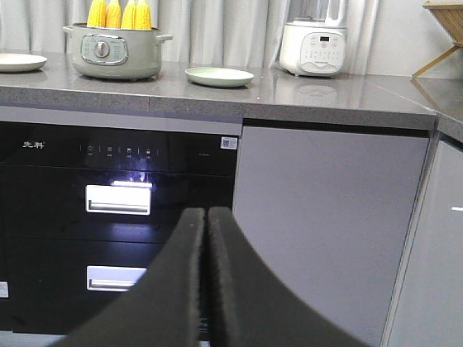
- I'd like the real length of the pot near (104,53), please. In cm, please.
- 23.6 centimetres.
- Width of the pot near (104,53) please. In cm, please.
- 12.5 centimetres.
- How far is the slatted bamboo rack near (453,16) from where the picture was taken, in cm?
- 134.8 centimetres.
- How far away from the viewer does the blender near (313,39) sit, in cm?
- 133.6 centimetres.
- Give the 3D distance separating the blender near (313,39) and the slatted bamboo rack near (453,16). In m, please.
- 0.464 metres.
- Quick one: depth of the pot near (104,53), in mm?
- 1027 millimetres.
